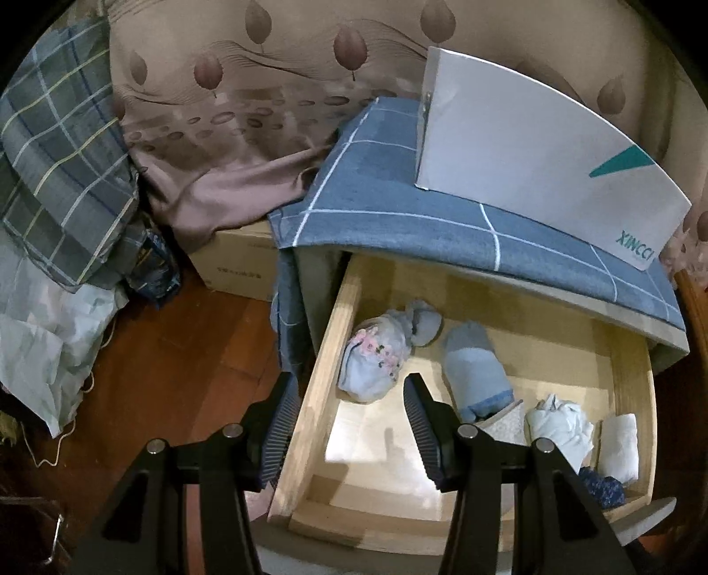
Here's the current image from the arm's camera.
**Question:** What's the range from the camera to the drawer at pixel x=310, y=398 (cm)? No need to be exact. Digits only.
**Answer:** 17

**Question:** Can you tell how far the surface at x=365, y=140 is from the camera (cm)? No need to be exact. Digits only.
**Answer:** 24

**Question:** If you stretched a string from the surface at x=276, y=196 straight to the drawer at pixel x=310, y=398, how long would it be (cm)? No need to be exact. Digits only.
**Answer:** 43

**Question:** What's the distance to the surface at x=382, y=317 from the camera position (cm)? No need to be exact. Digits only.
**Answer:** 23

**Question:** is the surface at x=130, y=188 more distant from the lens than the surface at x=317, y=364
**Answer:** Yes.

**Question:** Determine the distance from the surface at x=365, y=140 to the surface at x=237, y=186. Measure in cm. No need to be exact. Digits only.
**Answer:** 36

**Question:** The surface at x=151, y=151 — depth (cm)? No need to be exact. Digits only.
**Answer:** 43

